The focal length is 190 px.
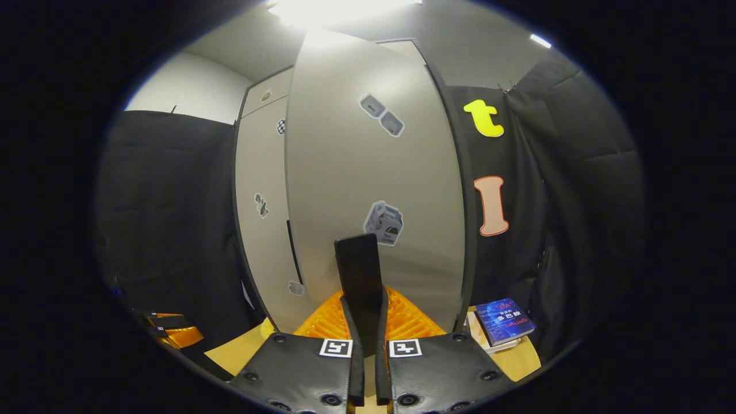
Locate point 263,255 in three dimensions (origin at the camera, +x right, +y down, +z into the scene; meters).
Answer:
(-0.253, 0.119, 0.373)

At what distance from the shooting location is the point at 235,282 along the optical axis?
908 mm

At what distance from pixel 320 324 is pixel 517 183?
3.267 ft

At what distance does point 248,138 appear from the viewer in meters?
0.363

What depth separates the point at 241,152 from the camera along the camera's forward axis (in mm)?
367

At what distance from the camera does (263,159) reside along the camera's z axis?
35.3 cm

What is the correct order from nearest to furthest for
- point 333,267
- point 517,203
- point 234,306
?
point 333,267
point 517,203
point 234,306

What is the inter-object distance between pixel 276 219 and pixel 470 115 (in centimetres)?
100.4

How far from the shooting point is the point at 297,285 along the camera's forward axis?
1.181 feet

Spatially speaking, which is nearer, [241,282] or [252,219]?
[252,219]

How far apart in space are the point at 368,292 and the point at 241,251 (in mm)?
445

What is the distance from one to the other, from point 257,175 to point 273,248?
0.626ft

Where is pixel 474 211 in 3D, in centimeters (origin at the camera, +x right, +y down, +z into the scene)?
(15.9, 0.2, 24.9)

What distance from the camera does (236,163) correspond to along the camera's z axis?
1.237ft

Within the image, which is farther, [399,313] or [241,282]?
[241,282]

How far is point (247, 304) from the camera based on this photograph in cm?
90.5

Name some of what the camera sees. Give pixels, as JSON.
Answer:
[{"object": "book", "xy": [505, 321]}]

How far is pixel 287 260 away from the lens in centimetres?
35.7
